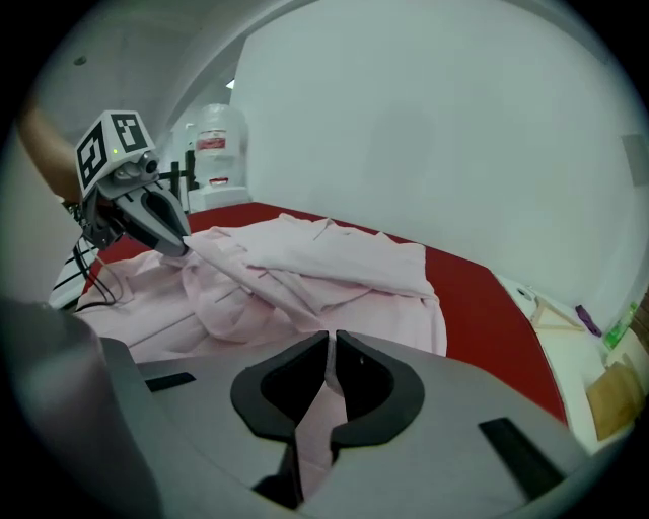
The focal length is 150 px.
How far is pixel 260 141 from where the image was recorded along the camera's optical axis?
66.3cm

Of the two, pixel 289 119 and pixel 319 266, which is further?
pixel 289 119

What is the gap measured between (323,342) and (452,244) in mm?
566

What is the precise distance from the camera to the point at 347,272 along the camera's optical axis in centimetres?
24.2

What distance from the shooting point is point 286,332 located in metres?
0.148

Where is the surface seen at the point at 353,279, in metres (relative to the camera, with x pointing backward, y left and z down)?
(-0.225, -0.032, 0.033)

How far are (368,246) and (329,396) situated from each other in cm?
33.0

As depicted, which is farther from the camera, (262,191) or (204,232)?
(262,191)

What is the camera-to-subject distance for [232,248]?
289 mm

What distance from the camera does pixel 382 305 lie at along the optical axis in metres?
0.203

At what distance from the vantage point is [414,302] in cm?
20.6

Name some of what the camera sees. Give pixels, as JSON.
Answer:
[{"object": "water dispenser", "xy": [215, 151]}]

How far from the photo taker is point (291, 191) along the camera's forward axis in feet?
2.257

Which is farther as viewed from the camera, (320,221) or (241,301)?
(320,221)

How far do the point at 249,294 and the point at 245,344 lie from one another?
0.072m

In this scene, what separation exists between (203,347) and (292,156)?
0.753 metres

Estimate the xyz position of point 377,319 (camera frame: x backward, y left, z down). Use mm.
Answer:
(-177, -57, 78)

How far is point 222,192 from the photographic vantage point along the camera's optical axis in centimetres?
65.3
